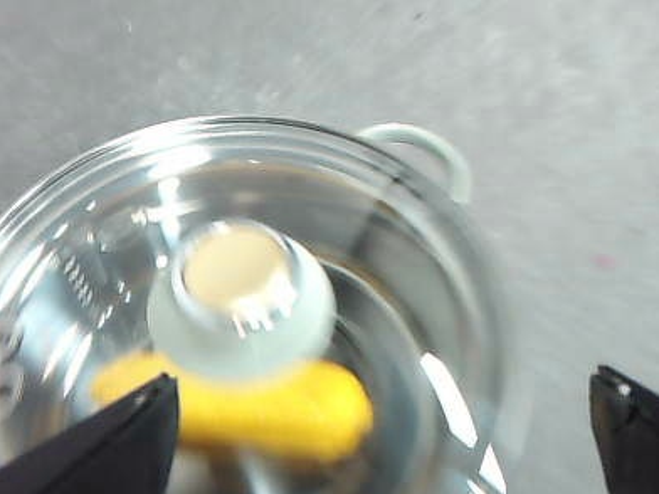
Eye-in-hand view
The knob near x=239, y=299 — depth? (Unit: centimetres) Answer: 27.6 cm
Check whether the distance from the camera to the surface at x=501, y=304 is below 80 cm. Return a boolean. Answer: true
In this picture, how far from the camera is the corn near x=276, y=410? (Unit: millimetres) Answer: 360 mm
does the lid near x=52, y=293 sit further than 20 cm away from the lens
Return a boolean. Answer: true
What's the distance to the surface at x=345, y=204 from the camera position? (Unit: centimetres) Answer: 39.0 cm
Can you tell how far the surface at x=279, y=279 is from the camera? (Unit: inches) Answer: 11.0 in
